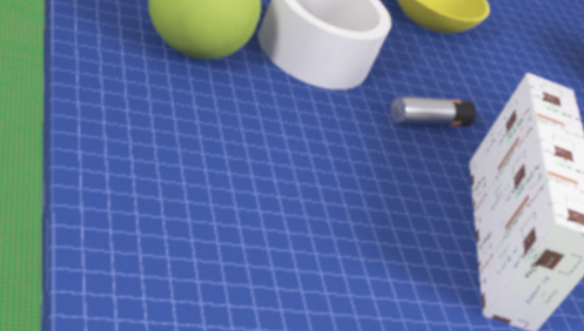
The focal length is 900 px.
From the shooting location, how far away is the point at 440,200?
64.6 cm

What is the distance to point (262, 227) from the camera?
0.56 meters

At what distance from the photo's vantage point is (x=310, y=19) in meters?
0.67

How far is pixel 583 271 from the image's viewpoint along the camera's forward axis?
537 millimetres

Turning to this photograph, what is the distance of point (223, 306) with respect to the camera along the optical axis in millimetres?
498

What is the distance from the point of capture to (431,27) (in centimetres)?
82.1

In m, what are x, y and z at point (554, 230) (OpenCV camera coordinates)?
(0.153, 0.038, 0.519)

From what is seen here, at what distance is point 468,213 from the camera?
2.120ft

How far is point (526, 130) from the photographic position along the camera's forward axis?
0.61 metres

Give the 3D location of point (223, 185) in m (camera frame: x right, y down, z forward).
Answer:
(-0.044, 0.013, 0.575)

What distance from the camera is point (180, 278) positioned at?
503mm
